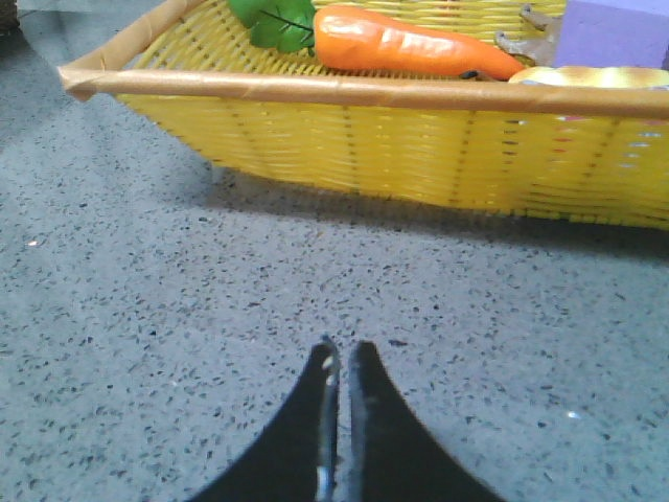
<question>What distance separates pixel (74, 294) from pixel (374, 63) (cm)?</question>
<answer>Estimated: 23.7 centimetres.</answer>
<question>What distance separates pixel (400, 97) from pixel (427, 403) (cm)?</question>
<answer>Estimated: 9.8 centimetres.</answer>
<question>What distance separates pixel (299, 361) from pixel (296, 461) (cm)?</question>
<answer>Estimated: 10.1 centimetres.</answer>
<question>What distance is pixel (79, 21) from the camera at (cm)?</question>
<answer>Close to 50.1 centimetres.</answer>
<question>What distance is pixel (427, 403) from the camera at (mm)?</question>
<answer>It's roughly 159 millimetres from the lens.</answer>
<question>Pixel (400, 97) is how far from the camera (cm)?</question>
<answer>Looks like 17.0 centimetres.</answer>
